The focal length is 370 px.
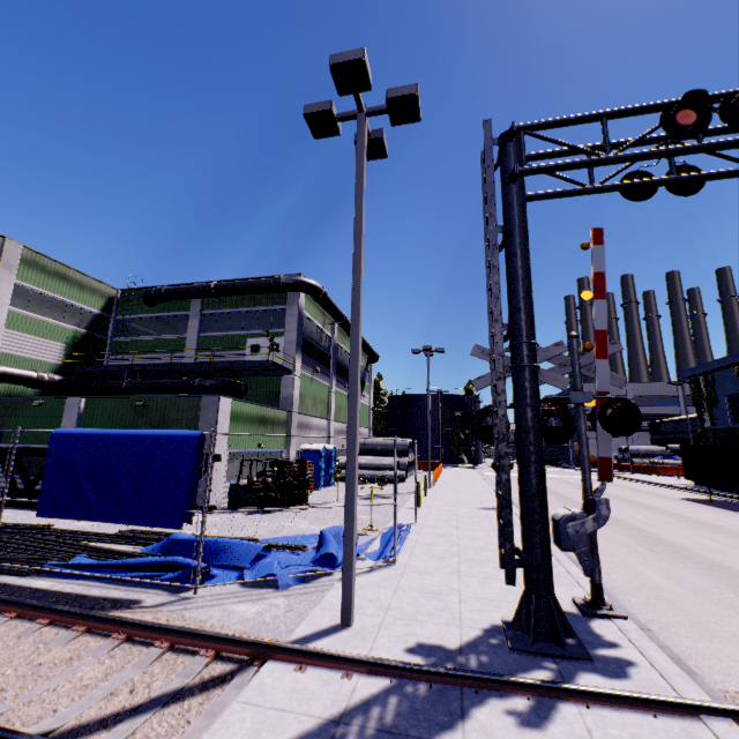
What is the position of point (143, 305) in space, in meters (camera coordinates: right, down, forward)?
(-18.16, -5.15, 29.72)

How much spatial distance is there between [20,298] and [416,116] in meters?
28.3

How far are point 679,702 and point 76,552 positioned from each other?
11972 millimetres

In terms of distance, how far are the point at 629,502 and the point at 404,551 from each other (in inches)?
774

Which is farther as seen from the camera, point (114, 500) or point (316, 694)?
point (114, 500)

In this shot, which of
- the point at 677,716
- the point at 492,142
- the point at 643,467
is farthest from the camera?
the point at 643,467

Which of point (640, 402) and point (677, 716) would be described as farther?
point (640, 402)

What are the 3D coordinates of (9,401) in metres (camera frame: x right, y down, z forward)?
(-19.70, 1.74, 20.23)

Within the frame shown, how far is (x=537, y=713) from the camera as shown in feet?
13.3

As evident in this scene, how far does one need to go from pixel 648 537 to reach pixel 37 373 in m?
33.1

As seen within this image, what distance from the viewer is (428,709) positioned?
4059 mm

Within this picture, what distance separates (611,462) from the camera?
23.1 feet

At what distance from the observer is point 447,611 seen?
6496 mm

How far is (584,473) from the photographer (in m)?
7.07

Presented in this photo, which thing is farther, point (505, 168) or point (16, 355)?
point (16, 355)

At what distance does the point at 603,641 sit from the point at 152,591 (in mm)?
8112

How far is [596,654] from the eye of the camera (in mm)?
5234

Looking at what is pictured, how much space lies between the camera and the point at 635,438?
6500 centimetres

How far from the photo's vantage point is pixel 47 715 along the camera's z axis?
3936 mm

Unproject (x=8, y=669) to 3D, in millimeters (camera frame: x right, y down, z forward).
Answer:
(-4547, 3776, 4656)

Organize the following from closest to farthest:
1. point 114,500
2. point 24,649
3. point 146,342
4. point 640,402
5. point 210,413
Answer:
point 24,649 → point 114,500 → point 210,413 → point 146,342 → point 640,402

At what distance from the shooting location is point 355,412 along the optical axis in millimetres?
6531

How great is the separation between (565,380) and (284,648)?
244 inches
